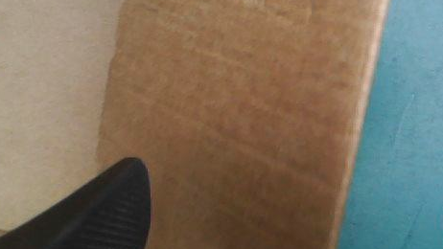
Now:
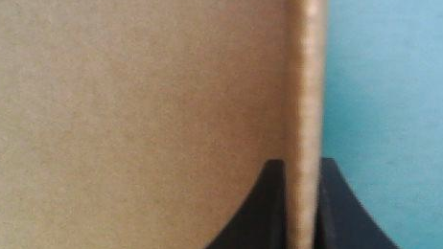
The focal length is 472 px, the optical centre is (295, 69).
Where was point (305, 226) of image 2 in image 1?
moved
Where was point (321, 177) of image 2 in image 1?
on the gripper
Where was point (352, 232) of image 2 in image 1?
on the gripper
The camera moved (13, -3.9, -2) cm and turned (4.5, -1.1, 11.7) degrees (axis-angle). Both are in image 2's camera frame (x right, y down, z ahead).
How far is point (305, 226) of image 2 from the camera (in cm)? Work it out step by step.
In image 1: it moved, so can't triangulate
Estimated depth ≈ 9.2 cm
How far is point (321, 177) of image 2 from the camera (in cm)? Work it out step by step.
In image 1: it moves with the camera, so can't triangulate
Estimated depth ≈ 10.6 cm
